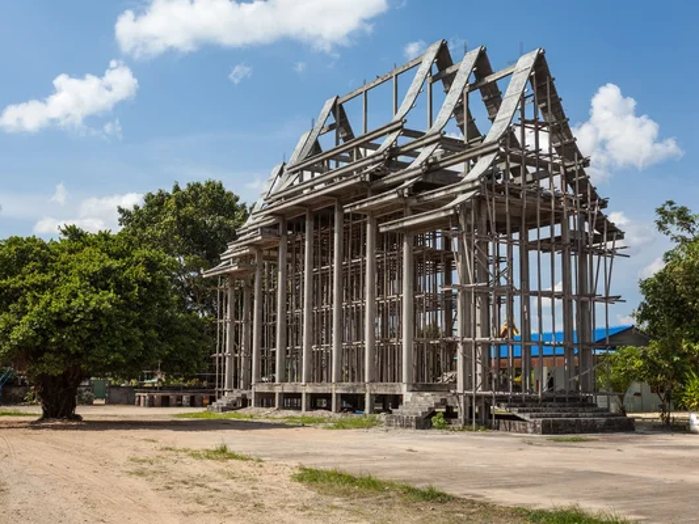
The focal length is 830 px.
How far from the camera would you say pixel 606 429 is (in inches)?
1224

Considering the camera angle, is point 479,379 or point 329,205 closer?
point 479,379

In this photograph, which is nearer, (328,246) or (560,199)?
(560,199)

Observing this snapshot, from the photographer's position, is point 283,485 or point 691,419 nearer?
point 283,485

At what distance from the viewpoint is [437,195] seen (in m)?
34.3

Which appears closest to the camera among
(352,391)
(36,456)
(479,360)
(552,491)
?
(552,491)

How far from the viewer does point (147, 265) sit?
3399cm

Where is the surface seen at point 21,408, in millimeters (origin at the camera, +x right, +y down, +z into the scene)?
(-21588, 9628, 54690)

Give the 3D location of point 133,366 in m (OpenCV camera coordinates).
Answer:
(-8.46, 4.08, 32.52)

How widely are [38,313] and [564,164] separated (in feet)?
75.1

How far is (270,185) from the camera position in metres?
53.1

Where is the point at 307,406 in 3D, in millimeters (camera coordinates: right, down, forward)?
(-2156, 7444, 42796)

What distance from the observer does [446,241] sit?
141ft

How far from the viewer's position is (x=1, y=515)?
11.5 m

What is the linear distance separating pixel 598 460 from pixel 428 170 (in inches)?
770

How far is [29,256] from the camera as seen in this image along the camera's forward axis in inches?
1289

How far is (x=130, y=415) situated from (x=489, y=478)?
3215cm

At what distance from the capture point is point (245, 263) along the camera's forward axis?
49.9m

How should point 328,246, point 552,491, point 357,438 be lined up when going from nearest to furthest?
point 552,491, point 357,438, point 328,246

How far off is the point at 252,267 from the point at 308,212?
7454 millimetres

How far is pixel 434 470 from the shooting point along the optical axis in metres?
17.1

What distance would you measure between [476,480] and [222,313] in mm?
52078

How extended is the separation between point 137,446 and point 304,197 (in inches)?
839
